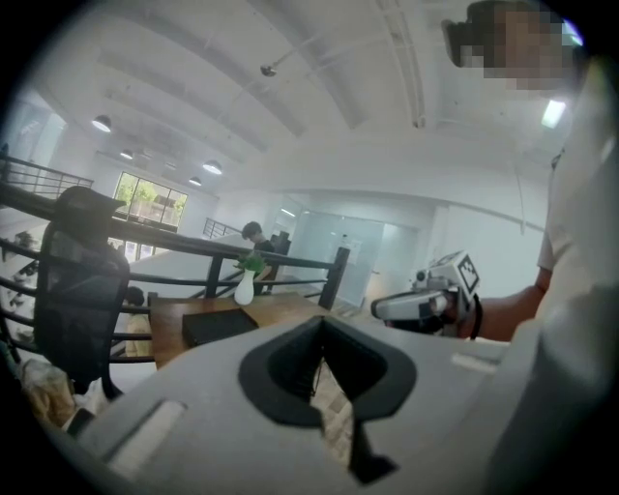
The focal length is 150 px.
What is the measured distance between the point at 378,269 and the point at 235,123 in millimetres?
5580

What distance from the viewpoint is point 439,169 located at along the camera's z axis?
1501 millimetres

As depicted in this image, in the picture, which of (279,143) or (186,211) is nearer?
(279,143)

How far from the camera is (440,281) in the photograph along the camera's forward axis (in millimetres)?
181

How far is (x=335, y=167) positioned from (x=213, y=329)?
2.76 metres

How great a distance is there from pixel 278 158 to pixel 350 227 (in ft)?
9.56

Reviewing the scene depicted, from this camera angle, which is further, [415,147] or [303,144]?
[303,144]

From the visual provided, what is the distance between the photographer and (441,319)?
0.571 feet

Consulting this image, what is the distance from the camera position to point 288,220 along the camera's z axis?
15.726ft

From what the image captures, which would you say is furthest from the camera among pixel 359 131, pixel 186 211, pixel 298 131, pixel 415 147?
pixel 186 211

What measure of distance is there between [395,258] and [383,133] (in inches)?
114.88

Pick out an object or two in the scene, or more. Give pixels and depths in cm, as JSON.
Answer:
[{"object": "container", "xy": [218, 326], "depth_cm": 41.5}]

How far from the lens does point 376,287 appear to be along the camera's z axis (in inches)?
144.28

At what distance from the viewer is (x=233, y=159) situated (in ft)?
14.62

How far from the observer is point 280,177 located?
3304 mm

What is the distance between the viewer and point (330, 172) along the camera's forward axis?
249.2 cm

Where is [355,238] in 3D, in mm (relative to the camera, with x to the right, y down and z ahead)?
(1134, -200, 4255)

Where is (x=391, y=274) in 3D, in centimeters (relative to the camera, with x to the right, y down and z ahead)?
(193.4, 76.5, 355.0)
